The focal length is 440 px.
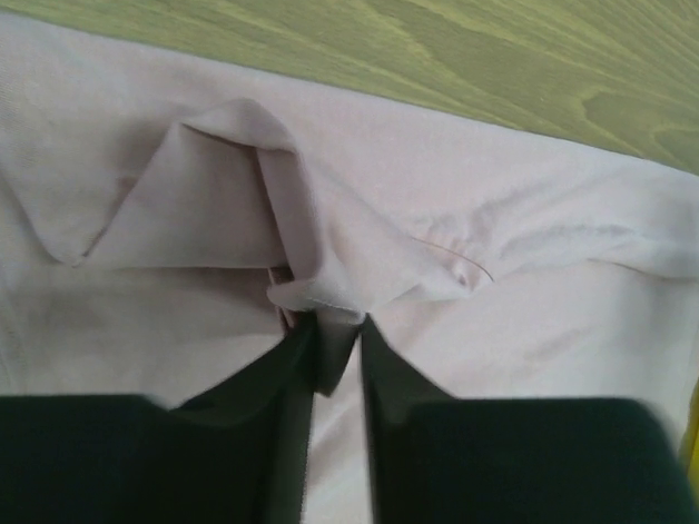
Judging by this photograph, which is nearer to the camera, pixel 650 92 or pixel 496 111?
pixel 496 111

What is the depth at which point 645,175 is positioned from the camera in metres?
0.345

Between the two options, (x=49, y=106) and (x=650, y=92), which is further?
(x=650, y=92)

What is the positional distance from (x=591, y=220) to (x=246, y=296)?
25.8 cm

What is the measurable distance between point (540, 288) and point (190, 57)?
25.3 centimetres

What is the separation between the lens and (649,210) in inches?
14.25

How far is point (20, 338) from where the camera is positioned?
14.9 cm

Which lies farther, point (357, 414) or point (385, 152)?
point (357, 414)

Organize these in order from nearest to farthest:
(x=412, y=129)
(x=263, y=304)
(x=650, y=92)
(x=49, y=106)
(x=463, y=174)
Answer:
(x=49, y=106) < (x=263, y=304) < (x=412, y=129) < (x=463, y=174) < (x=650, y=92)

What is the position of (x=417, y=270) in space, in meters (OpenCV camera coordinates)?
(0.032, 0.004, 0.204)

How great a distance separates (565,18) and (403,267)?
8.07 inches

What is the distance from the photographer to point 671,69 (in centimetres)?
35.1

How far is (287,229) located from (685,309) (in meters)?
0.474

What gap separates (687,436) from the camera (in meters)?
0.512

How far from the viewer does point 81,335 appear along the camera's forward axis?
15.8 centimetres

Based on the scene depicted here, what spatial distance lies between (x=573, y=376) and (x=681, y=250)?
0.616 feet

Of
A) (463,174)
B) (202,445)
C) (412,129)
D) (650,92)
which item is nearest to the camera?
(202,445)

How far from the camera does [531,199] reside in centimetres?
27.0

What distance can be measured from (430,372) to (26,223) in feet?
0.671

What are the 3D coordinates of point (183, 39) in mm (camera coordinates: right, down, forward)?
(-61, -82, 160)

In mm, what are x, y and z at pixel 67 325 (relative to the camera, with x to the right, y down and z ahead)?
(-101, 23, 155)

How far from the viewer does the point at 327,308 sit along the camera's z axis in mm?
140

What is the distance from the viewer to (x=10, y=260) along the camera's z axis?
0.471 feet
